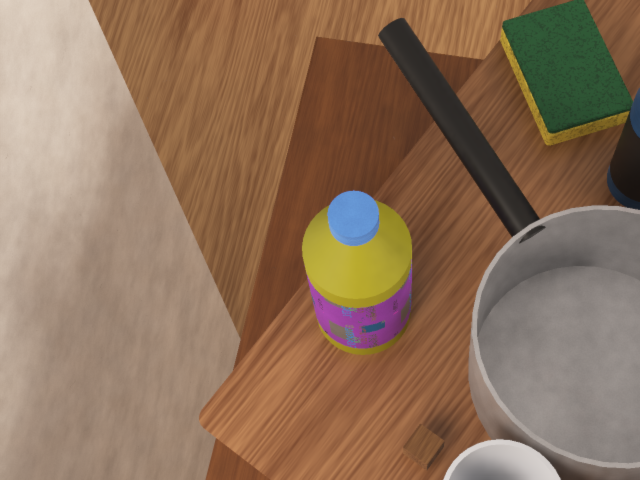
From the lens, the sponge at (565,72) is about 0.823 m away.
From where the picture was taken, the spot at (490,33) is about 1.987 m away.
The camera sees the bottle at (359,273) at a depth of 0.657 m.
